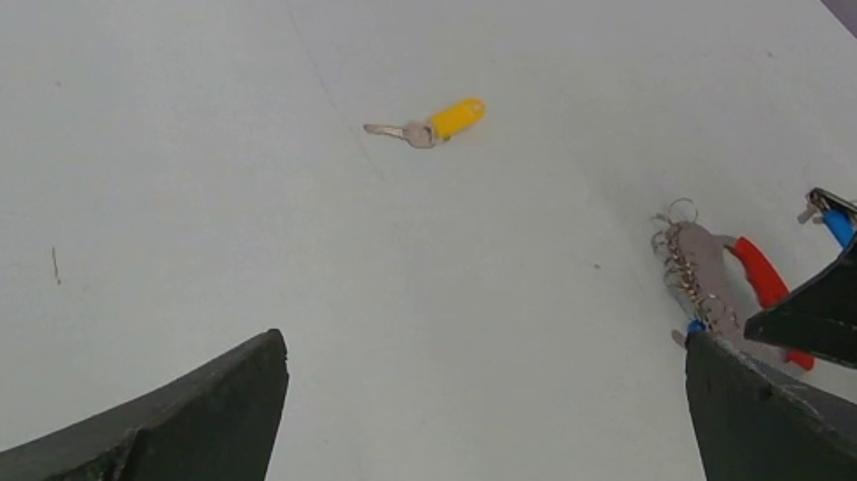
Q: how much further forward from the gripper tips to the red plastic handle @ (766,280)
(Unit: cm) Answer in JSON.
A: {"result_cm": 24.1}
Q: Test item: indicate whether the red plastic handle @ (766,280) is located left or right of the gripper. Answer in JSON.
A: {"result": "right"}
